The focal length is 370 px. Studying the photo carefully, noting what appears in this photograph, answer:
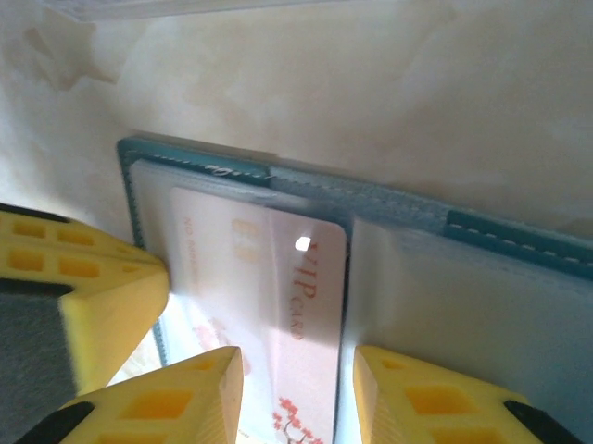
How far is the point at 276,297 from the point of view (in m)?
0.10

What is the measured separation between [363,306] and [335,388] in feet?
0.10

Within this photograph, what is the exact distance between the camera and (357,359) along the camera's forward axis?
0.289 feet

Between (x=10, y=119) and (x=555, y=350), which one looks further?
(x=10, y=119)

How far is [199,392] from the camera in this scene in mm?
67

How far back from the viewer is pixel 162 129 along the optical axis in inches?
4.16

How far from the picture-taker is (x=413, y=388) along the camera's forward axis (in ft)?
0.23

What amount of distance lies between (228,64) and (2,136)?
13.8 cm

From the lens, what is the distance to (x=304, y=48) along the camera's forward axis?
0.245 feet

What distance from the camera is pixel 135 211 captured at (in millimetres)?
124

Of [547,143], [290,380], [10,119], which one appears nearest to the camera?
[547,143]

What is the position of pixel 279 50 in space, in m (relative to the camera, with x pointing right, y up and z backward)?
(-0.004, 0.038, -0.078)

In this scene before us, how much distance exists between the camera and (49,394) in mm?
89

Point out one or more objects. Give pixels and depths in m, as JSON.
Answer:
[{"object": "card", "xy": [278, 268], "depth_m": 0.099}, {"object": "holder", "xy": [519, 242], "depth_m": 0.068}]

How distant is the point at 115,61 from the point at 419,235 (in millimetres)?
97

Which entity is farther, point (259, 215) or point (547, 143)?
point (259, 215)

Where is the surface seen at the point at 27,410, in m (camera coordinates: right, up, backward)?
(-0.065, -0.045, -0.087)

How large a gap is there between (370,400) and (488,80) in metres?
0.07
